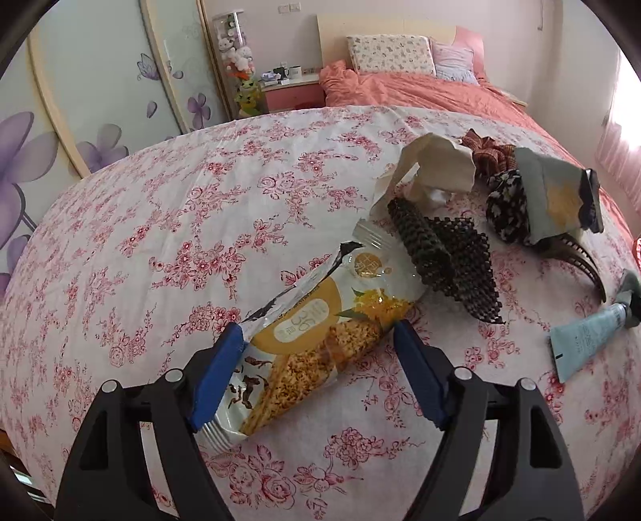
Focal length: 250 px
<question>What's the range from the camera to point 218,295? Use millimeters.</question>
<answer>Approximately 146mm.</answer>
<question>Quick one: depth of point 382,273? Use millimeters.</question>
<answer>About 127mm.</answer>
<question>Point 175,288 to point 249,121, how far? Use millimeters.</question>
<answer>roughly 285mm</answer>
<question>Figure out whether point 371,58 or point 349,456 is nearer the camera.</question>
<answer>Point 349,456 is nearer.</answer>
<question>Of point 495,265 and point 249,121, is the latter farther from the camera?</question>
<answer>Yep.</answer>
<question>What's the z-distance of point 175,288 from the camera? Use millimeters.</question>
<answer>Depth: 152mm.</answer>
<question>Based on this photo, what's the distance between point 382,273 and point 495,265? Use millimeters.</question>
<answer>My estimate is 89mm.</answer>
